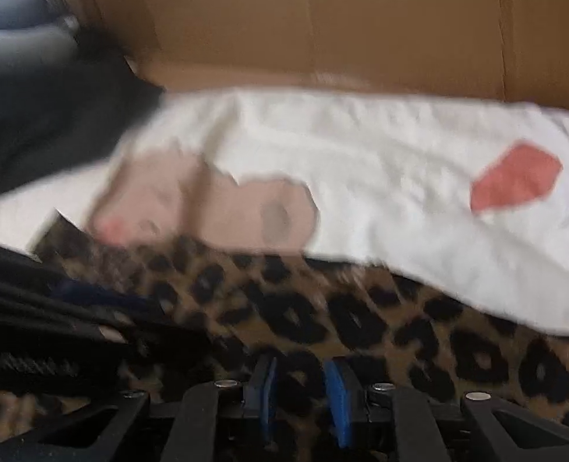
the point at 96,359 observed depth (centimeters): 11
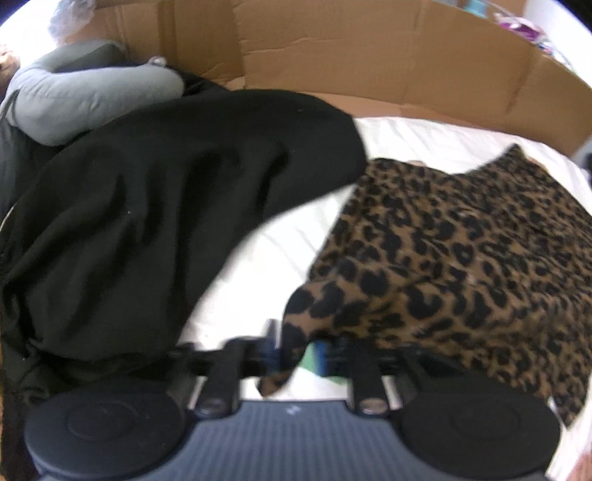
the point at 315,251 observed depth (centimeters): 26
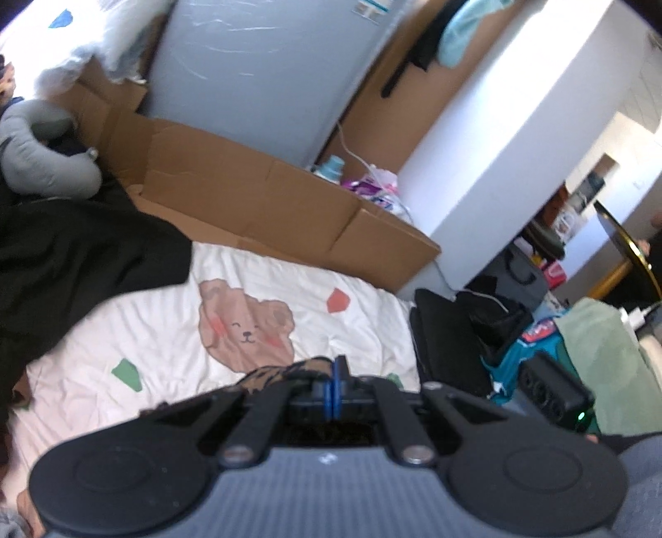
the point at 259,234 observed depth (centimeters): 72
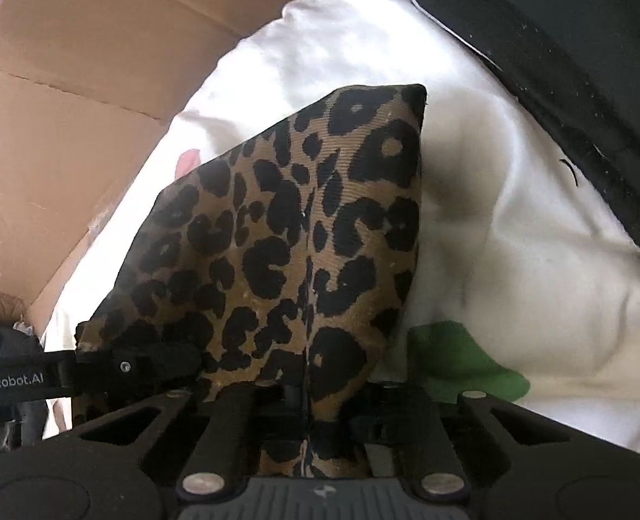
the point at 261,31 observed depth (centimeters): 28
